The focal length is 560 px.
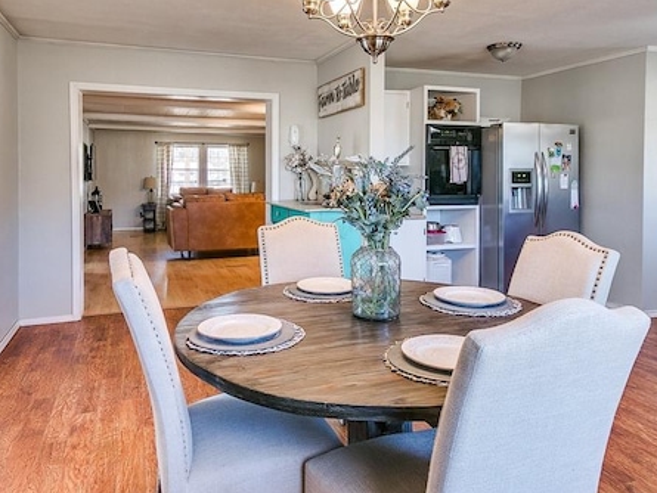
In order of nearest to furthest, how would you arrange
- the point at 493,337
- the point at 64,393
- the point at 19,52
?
the point at 493,337 < the point at 64,393 < the point at 19,52

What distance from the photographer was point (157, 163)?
12639 millimetres

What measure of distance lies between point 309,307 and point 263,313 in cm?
17

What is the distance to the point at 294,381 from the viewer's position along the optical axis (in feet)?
4.19

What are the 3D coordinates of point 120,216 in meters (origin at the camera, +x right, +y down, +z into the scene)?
(-4.59, -0.67, 12.53)

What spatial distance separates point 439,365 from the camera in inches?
51.2

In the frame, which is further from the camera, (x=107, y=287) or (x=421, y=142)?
(x=107, y=287)

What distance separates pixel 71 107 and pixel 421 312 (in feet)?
12.5

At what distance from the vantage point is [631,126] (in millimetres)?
4736

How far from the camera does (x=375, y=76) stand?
13.8ft

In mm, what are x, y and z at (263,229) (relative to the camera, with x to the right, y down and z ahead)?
(-309, -82, 2699)

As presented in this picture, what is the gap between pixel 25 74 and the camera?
4.43m

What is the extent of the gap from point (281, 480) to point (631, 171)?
448cm

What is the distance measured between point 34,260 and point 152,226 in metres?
8.06

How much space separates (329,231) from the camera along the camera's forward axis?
2.77 metres

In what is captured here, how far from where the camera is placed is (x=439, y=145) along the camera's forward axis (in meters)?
5.08

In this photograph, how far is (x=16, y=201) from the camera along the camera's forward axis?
4435mm

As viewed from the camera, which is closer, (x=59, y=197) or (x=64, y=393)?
(x=64, y=393)

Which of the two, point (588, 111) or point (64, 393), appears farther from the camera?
point (588, 111)

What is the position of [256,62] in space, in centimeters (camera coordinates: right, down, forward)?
(-65, -166, 505)

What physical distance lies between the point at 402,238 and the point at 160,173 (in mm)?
9533

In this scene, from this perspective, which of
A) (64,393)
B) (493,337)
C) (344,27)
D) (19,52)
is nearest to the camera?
(493,337)

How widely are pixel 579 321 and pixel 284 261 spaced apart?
1.88 metres
